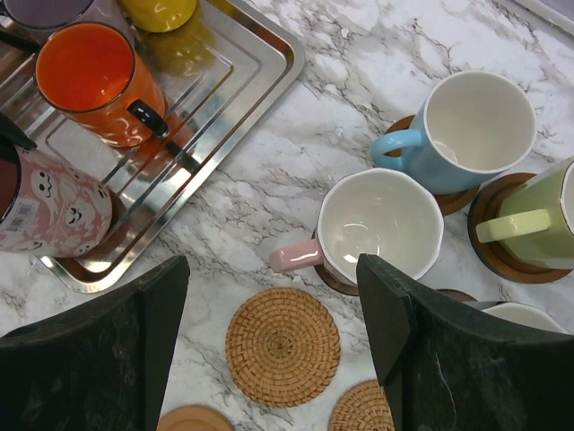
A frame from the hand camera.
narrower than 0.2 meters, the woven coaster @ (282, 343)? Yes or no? Yes
